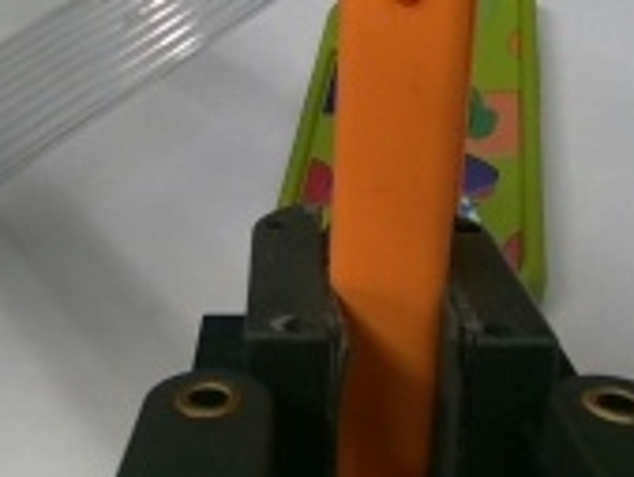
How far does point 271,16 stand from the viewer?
0.338 m

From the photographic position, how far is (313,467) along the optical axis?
0.075m

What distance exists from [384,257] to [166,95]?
25.3 centimetres

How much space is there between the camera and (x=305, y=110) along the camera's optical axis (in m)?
0.271

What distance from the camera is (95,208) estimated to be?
0.919 feet

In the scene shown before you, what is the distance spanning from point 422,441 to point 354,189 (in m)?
0.027

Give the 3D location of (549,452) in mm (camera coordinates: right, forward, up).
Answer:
(19, 68, -17)

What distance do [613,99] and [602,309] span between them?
0.082m

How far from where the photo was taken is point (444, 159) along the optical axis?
0.075 m

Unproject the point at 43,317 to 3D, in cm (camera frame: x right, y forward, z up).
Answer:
(-8.5, 25.1, -2.4)

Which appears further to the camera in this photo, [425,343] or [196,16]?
[196,16]

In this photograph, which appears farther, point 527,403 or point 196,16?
point 196,16

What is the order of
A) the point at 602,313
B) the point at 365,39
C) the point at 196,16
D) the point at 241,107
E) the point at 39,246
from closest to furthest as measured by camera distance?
the point at 365,39 → the point at 602,313 → the point at 39,246 → the point at 241,107 → the point at 196,16

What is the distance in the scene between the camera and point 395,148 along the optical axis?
0.075m

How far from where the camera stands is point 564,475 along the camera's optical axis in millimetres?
64

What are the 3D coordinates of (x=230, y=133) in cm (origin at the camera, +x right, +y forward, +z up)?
(-3.1, 29.1, 3.8)

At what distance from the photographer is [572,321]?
209mm

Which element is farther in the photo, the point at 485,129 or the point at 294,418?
the point at 485,129

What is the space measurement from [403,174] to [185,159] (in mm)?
219

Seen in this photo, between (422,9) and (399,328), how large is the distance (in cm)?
3.1

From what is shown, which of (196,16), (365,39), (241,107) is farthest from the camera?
(196,16)

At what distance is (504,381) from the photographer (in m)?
0.073

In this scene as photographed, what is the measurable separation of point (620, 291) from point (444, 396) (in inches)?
5.76
